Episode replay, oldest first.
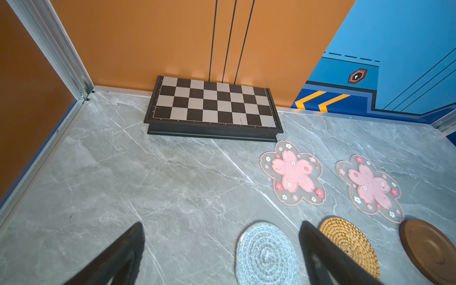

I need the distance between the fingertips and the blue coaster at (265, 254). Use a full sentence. The blue coaster at (265, 254) lies roughly 8.9 in from the fingertips.
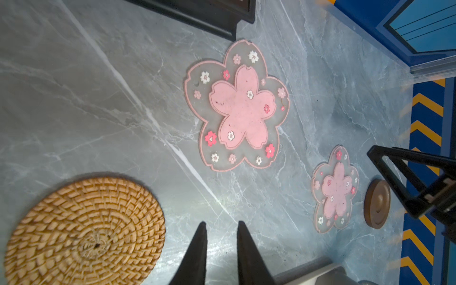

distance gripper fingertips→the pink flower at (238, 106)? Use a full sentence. The straight-line distance between the gripper tips and the pink flower at (238, 106) is 5.5 in.
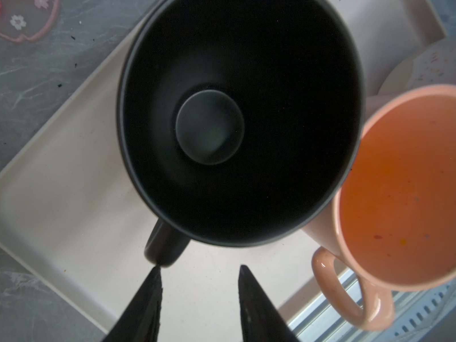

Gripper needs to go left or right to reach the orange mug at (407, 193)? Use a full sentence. Horizontally, the orange mug at (407, 193) is offset from the gripper to the right.
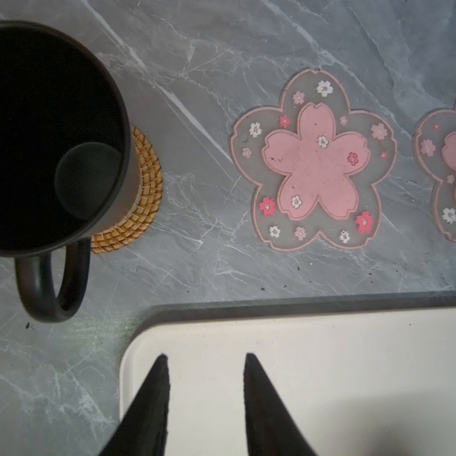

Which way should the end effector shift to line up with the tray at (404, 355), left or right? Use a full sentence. With the gripper as reference, the tray at (404, 355) sits to the right.
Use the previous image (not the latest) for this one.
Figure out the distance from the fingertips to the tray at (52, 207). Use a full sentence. The tray at (52, 207) is located 5.8 in from the end effector's fingertips.
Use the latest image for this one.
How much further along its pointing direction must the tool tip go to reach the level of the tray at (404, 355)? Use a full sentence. The tray at (404, 355) lies ahead of the gripper tips, along the gripper axis, by 3.7 in.
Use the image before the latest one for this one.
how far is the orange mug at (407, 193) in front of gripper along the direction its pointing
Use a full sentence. The remaining forward travel before the fingers are even with the orange mug at (407, 193) is 1.7 in.
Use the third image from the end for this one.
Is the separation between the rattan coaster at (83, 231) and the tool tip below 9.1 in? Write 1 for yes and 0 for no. 1
